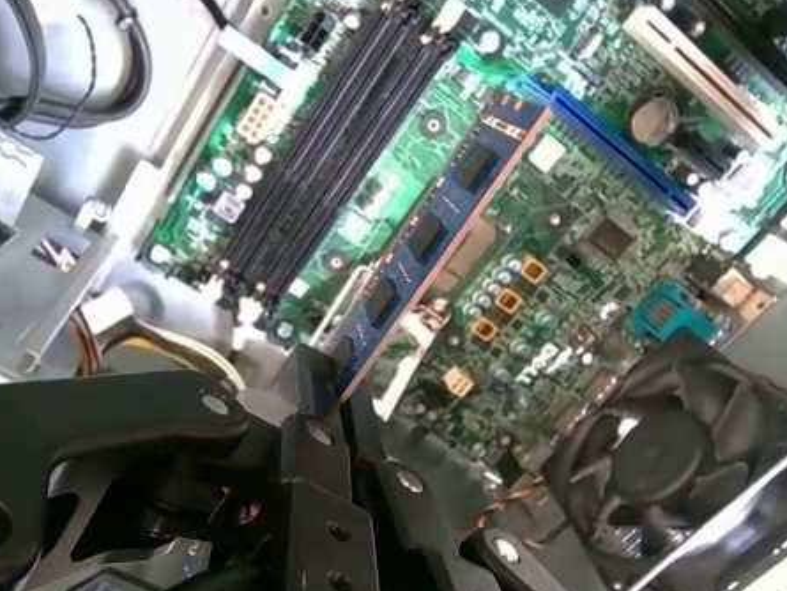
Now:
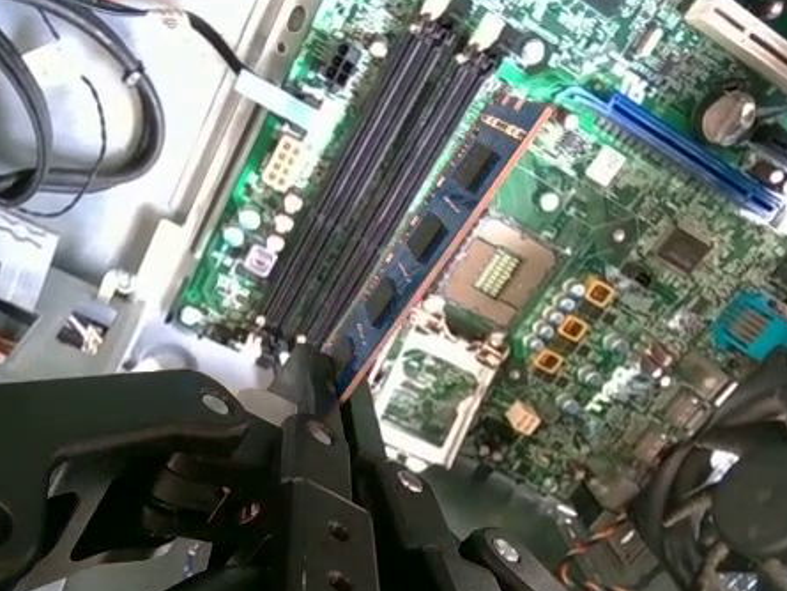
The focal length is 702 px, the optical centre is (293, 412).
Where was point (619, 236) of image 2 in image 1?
[555, 220]
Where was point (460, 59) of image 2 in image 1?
[424, 39]
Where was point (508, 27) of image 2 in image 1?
[467, 14]
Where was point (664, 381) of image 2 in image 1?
[585, 358]
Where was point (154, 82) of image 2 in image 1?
[145, 29]
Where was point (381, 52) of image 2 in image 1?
[353, 24]
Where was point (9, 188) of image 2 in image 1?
[0, 111]
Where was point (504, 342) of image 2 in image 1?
[446, 308]
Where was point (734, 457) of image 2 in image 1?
[635, 422]
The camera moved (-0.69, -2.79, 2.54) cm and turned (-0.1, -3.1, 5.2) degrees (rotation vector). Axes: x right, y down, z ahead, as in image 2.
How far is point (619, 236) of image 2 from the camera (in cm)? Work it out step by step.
Match in image 1: (555, 220)
Lens distortion: small
Without the rotation = (555, 220) rotated by (0.1, 3.1, -5.2) degrees = (580, 189)
Shift in y = 189 − 236 = -47 px
Pixels from centre = 189 − 412 = -223 px
Depth = (focal length × move down − pixels from centre × move ahead) ÷ shift = (702 × (-2.79) − (-223) × 2.54) ÷ (-47) = (-1958.58 − (-566.42)) ÷ (-47) = -1392.16 ÷ (-47) = 29.6 cm
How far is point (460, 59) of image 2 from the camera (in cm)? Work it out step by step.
Match in image 1: (424, 39)
Lens distortion: small
Without the rotation = (424, 39) rotated by (0.1, 3.1, -5.2) degrees = (429, 21)
Shift in y = 21 − 59 = -38 px
Pixels from centre = 21 − 412 = -391 px
Depth = (focal length × move down − pixels from centre × move ahead) ÷ shift = (702 × (-2.79) − (-391) × 2.54) ÷ (-38) = (-1958.58 − (-993.14)) ÷ (-38) = -965.44 ÷ (-38) = 25.4 cm
